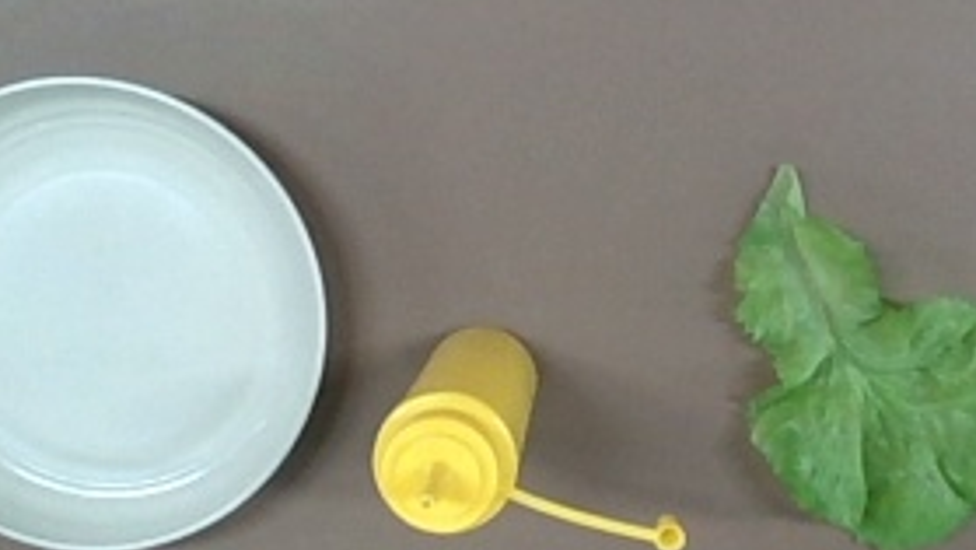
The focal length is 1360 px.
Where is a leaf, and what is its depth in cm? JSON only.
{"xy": [893, 425], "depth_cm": 56.5}
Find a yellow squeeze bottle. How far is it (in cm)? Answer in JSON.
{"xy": [449, 443], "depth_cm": 42.8}
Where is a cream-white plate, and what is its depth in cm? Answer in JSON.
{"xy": [85, 278], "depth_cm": 57.4}
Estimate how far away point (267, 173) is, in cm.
55.3
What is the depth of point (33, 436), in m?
0.579
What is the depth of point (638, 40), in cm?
57.0
